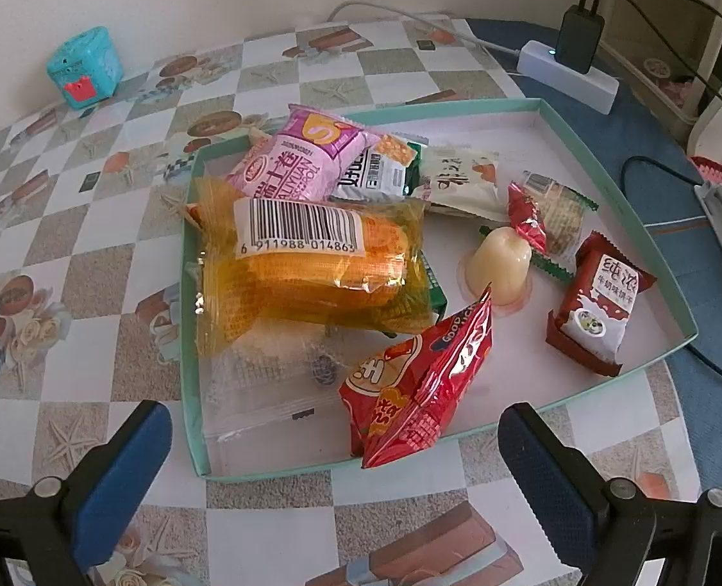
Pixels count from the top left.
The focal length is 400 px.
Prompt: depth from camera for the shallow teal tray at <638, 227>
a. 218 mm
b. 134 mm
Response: a

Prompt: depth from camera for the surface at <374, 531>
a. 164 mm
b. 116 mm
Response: a

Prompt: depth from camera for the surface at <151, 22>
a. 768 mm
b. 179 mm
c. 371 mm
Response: c

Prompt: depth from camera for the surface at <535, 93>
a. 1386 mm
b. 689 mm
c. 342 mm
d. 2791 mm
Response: c

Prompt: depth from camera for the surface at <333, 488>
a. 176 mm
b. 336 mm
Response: a

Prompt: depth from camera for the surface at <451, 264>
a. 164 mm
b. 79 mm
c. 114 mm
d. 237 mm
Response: d

